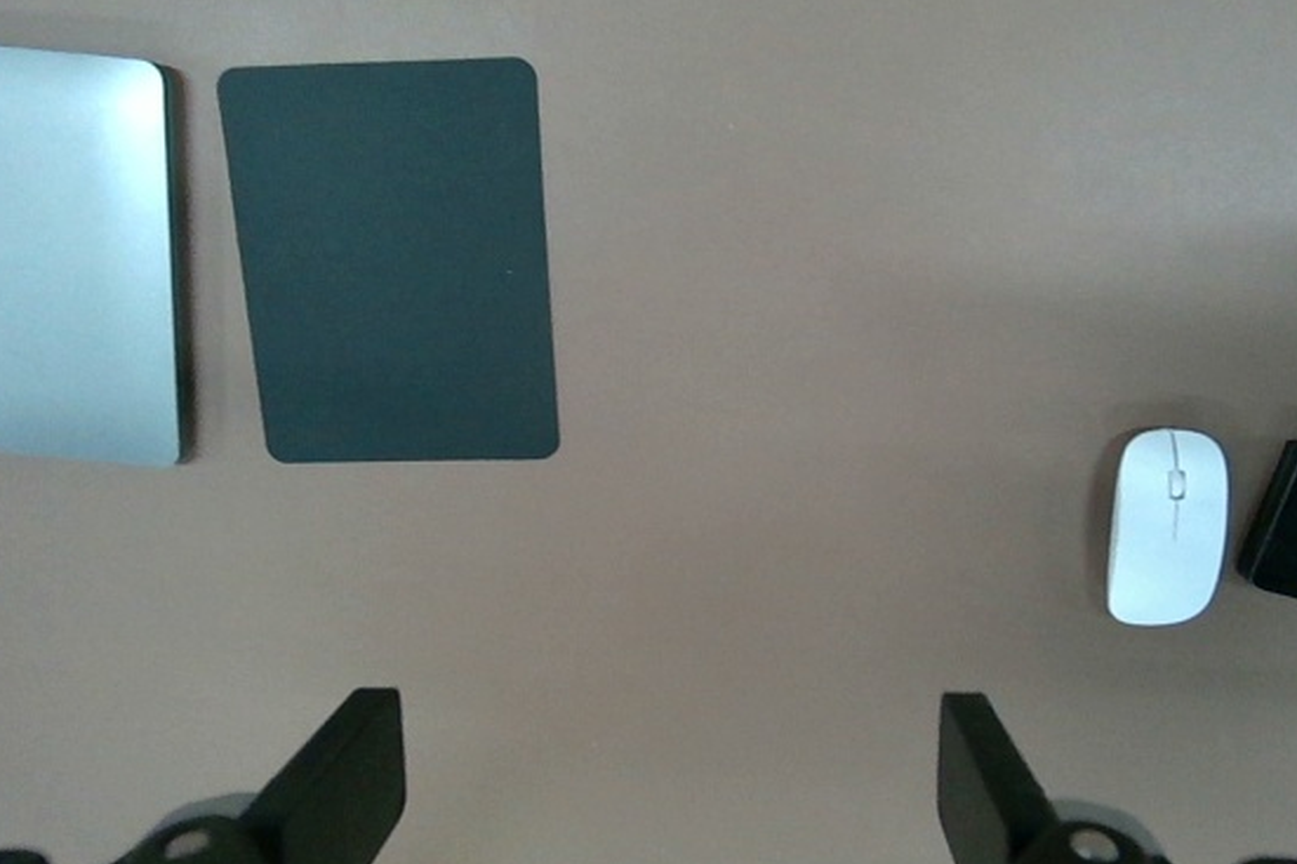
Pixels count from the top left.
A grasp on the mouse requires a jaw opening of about 6.1 cm.
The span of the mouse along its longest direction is 11.0 cm.
